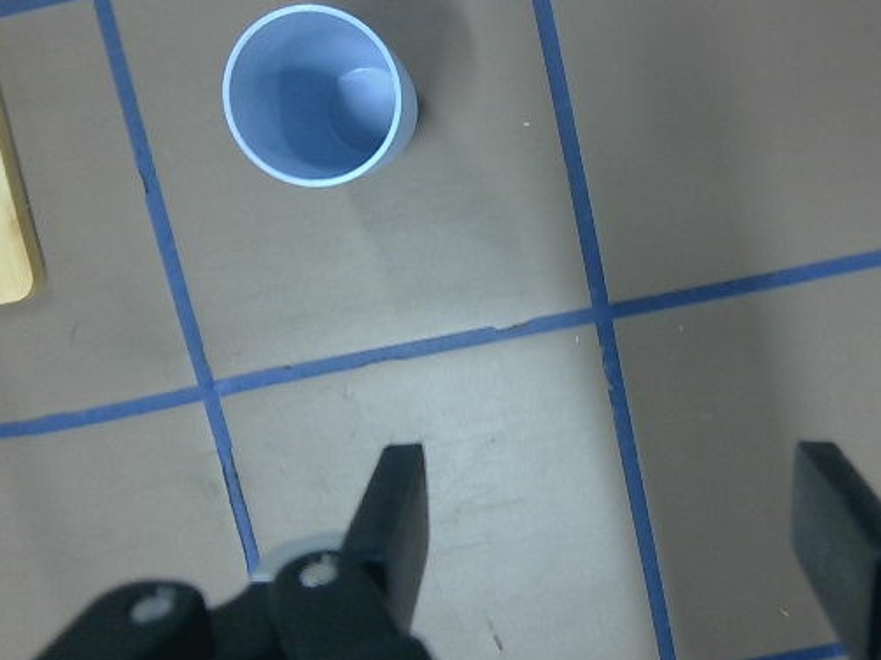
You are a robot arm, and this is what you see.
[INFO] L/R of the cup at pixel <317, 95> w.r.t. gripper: left
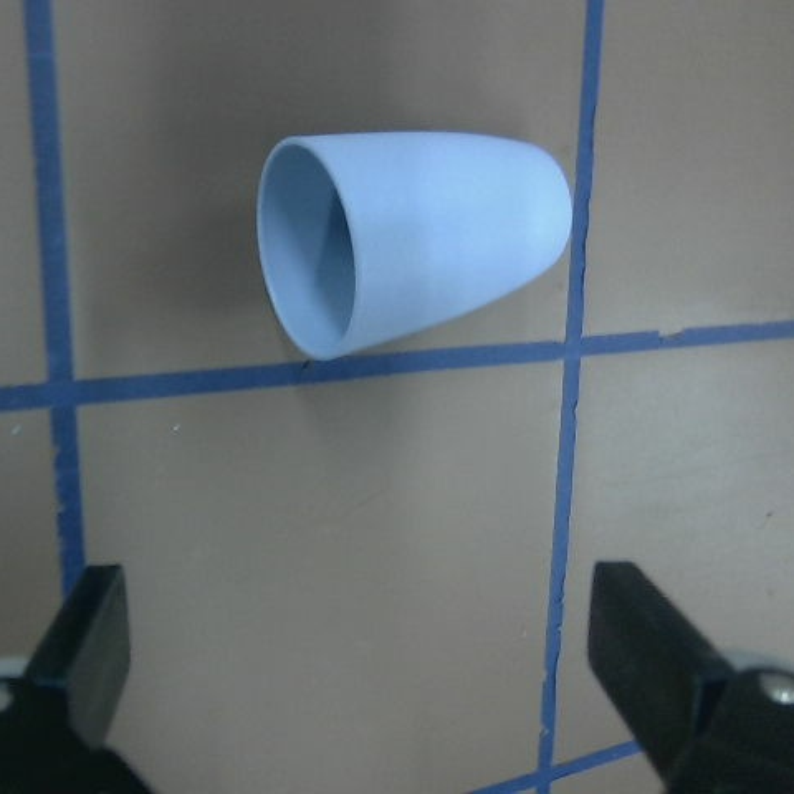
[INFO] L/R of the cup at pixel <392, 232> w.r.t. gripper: right
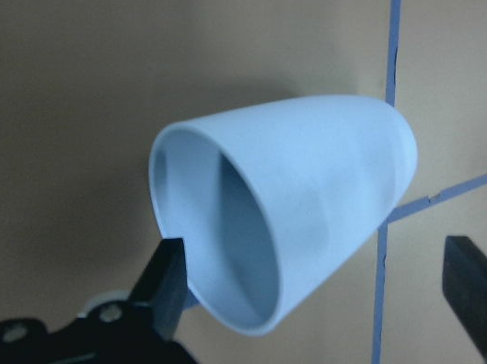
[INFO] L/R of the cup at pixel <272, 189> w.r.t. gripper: left
